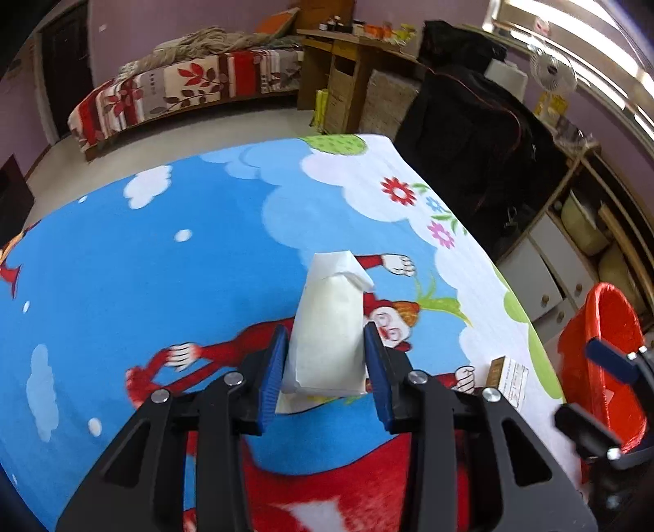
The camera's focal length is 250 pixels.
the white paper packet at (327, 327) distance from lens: 4.2 in
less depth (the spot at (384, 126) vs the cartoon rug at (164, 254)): the cartoon rug at (164, 254)
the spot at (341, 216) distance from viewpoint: 8.1 in
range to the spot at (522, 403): 4.5 in
